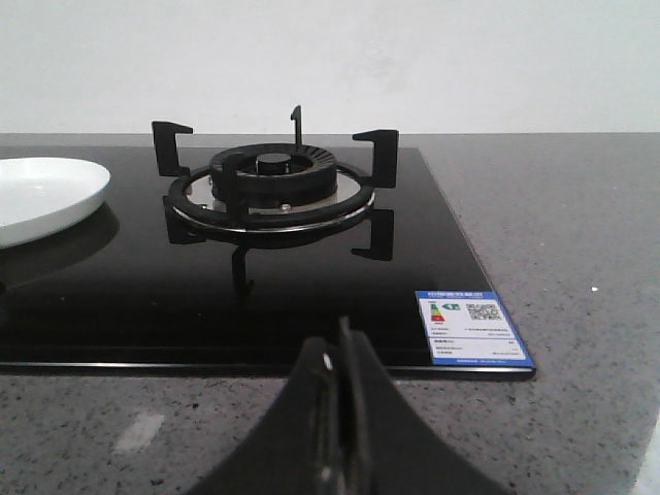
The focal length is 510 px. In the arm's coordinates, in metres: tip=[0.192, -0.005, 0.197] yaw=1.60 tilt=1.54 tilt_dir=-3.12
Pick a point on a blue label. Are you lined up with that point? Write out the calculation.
Blue label: at (471, 327)
Spot straight below the gripper: below the picture
Error right in the picture ≈ 0.069 m
Error up in the picture ≈ 0.132 m
Picture right, in the arm's axes = (cos(yaw), sin(yaw)) = (cos(1.60), sin(1.60)) = (-0.029, 1.000)
Picture up, in the arm's axes = (-sin(yaw), cos(yaw)) = (-1.000, -0.029)
Move = error right * picture right + error up * picture up = 0.069 * (-0.029, 1.000) + 0.132 * (-1.000, -0.029) = (-0.134, 0.065) m
Target = tip + move = (0.192, -0.005) + (-0.134, 0.065) = (0.058, 0.060) m
Distance to move = sqrt((-0.134)^2 + 0.065^2) = 0.149 m
Lined up (within 0.02 m)? 0.149 >= 0.02, so no
